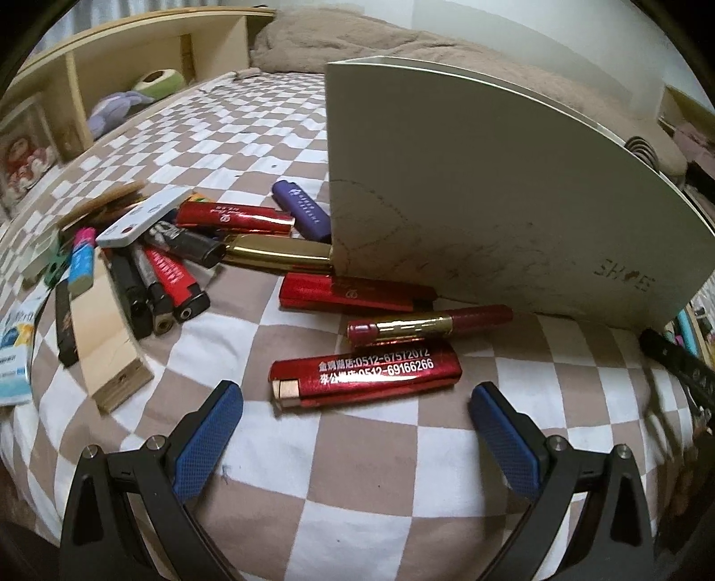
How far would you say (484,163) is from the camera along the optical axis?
8.4 centimetres

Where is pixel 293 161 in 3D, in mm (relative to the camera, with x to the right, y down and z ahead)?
(-60, -142, 239)

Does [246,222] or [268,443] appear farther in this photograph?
[246,222]

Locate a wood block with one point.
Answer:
(111, 344)

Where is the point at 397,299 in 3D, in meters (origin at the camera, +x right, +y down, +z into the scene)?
(0.021, -0.003, 0.134)

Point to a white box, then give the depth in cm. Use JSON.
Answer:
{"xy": [483, 188], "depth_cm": 9.2}

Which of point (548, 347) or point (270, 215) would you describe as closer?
point (548, 347)

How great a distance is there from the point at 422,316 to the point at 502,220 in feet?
0.180

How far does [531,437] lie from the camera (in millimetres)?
65

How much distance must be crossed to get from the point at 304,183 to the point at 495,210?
0.532ft

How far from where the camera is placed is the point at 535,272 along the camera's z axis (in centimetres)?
12.0

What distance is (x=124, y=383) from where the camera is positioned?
84 mm

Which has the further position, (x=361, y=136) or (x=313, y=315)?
(x=313, y=315)

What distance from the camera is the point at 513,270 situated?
0.122 metres

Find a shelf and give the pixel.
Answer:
(111, 80)

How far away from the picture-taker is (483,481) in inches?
3.23

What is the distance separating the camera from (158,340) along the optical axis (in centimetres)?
11.1

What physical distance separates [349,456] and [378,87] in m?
0.130

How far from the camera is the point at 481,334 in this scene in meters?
0.129

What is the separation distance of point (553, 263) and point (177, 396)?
0.616 feet
